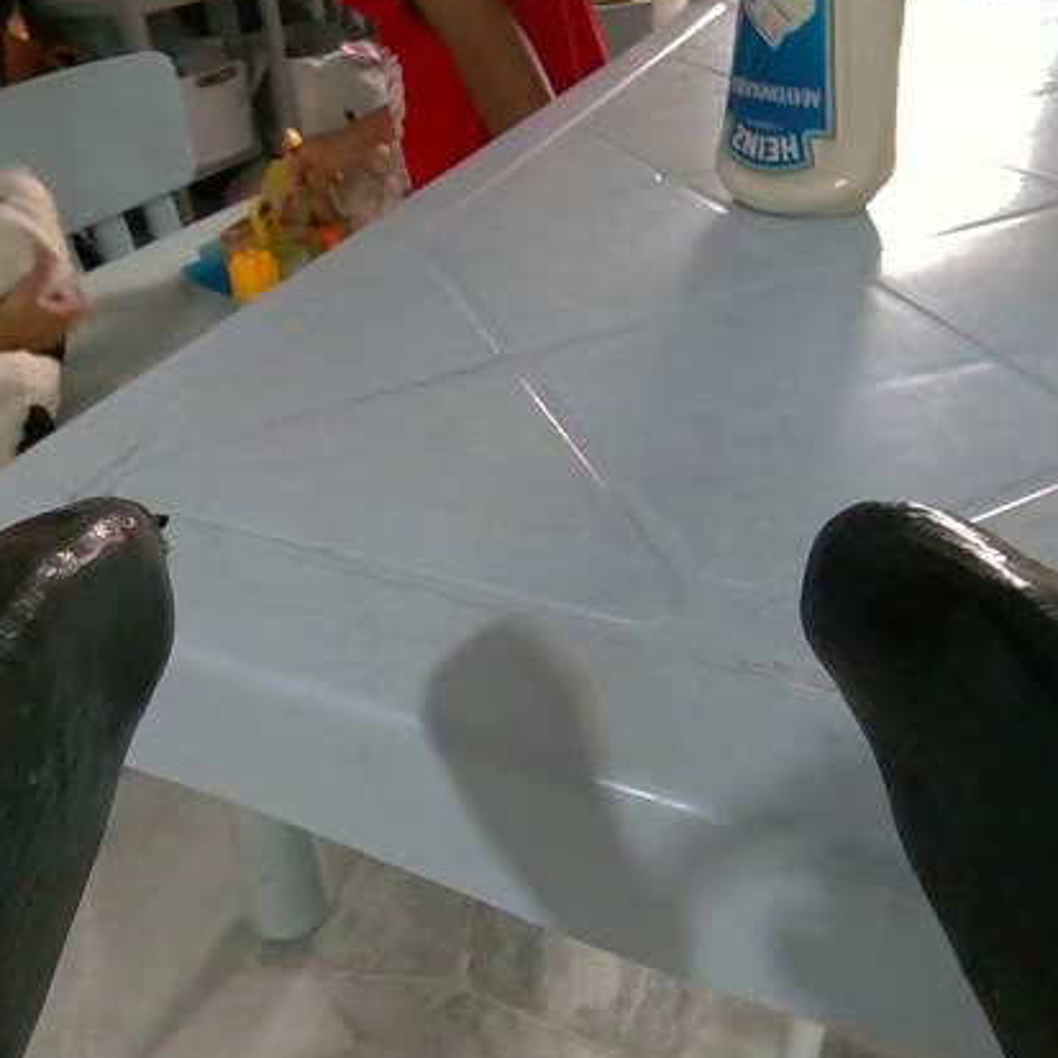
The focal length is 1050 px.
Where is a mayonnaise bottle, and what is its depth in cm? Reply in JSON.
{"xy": [810, 131], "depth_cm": 34.3}
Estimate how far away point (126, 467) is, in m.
0.25
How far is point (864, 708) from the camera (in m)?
0.10
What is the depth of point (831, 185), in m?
0.35
